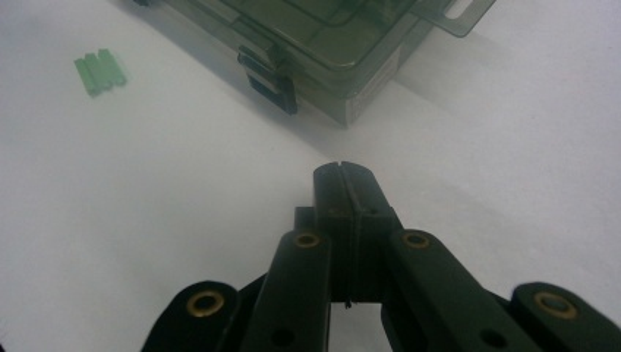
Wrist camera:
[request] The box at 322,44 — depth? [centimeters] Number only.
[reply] 10.8
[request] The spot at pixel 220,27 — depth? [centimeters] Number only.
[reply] 14.5
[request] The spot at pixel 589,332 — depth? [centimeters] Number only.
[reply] 5.0
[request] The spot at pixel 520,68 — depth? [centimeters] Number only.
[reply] 14.4
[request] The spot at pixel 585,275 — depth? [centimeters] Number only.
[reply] 11.9
